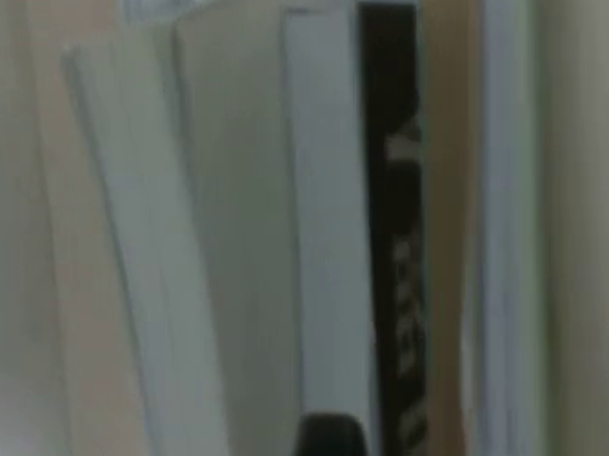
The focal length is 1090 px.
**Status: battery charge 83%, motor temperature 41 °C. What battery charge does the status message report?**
The reported battery charge is 83%.

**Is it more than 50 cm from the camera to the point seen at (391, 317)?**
No.

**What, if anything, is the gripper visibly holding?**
Nothing that can be clearly seen.

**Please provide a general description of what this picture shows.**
The picture is a blurry close-up of several upright, book-like objects standing side by side, most of them pale, with one black and one brown among them, and a dark object at the bottom edge.

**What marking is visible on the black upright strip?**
Pale, blurred, letter-like markings.

